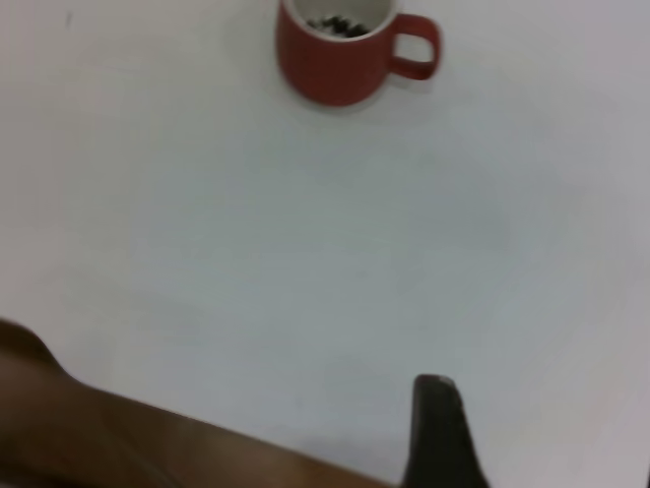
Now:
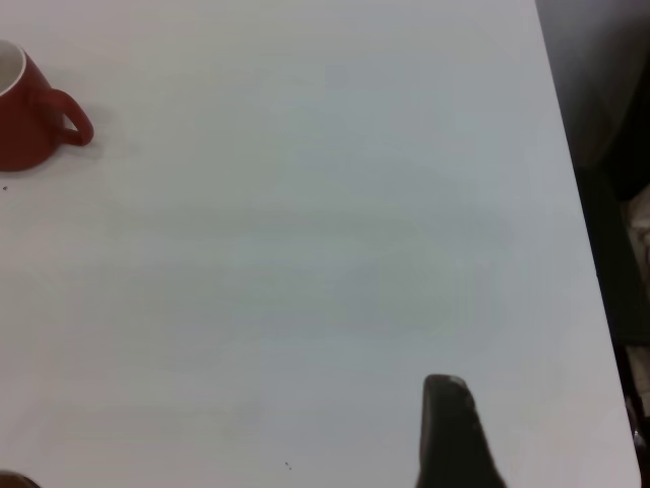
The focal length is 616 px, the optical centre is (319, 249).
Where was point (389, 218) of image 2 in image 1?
[473, 170]
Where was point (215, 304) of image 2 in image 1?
[264, 216]
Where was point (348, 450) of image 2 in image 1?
[362, 406]
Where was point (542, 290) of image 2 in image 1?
[613, 297]
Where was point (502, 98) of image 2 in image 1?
[642, 62]
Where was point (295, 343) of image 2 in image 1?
[336, 281]
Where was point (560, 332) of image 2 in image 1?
[615, 347]
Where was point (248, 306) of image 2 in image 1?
[297, 228]
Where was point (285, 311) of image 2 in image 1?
[335, 244]
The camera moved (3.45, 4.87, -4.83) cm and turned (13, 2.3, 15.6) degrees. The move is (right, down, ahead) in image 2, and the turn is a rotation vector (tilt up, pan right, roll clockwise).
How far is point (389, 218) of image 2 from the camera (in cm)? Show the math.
Match in image 1: (473, 170)
Lens distortion: small
Without the rotation = (473, 170) rotated by (-13, -2.3, -15.6) degrees = (438, 274)
Parallax in y = 274 - 218 = 56 px
Pixels from centre = 274 - 249 = 25 px
Depth = (focal length * move down - pixels from centre * move ahead) / parallax = (616 * 4.87 - 25 * (-4.83)) / 56 = (2999.92 - (-120.75)) / 56 = 3120.67 / 56 = 55.7 cm
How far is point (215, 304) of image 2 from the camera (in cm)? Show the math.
Match in image 1: (264, 216)
Lens distortion: small
Without the rotation = (264, 216) rotated by (-13, -2.3, -15.6) degrees = (250, 375)
Parallax in y = 375 - 304 = 71 px
Pixels from centre = 375 - 249 = 126 px
Depth = (focal length * move down - pixels from centre * move ahead) / parallax = (616 * 4.87 - 126 * (-4.83)) / 71 = (2999.92 - (-608.58)) / 71 = 3608.5 / 71 = 50.8 cm
